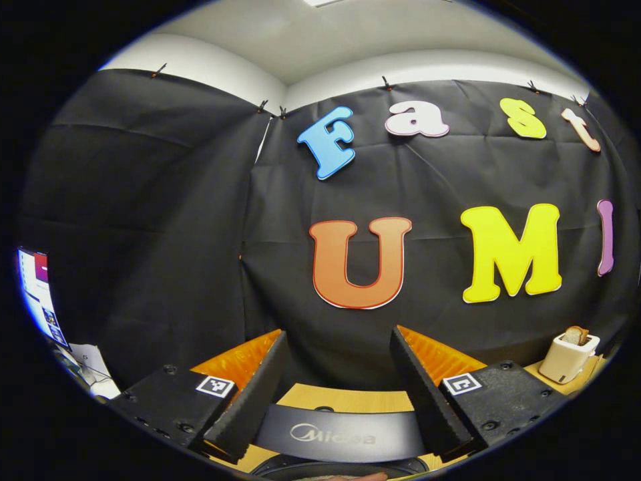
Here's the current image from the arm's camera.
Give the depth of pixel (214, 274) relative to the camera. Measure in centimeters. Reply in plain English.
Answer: The range from the camera to pixel (214, 274) is 64.8 cm.
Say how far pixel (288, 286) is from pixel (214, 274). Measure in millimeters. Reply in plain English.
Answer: Between pixel (288, 286) and pixel (214, 274), the distance is 265 mm.
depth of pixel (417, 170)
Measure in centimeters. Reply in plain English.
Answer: The depth of pixel (417, 170) is 56.0 cm.
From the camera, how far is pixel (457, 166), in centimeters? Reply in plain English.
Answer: Looking through the camera, pixel (457, 166) is about 48.9 cm away.
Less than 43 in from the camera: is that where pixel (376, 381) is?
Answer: yes
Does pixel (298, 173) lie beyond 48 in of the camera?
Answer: no
